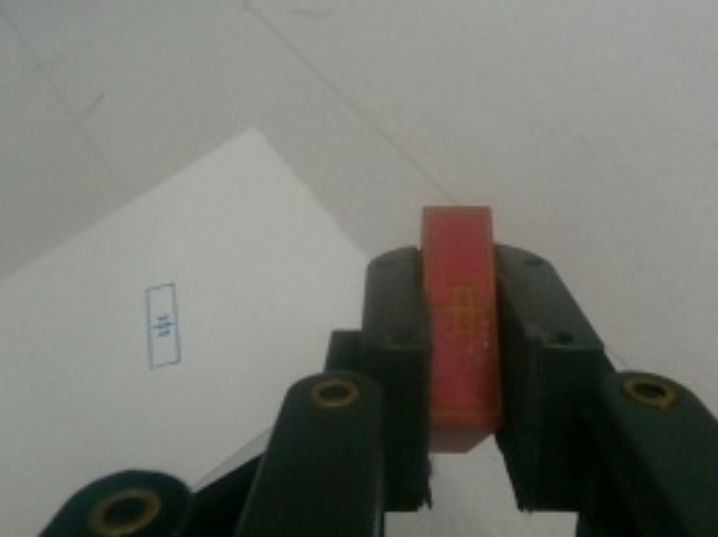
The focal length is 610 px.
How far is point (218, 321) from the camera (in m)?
0.199
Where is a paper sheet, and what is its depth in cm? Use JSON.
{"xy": [115, 365], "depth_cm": 19.5}
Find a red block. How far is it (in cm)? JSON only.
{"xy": [455, 226], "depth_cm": 10.4}
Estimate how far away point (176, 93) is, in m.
0.254
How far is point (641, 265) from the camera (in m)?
0.196
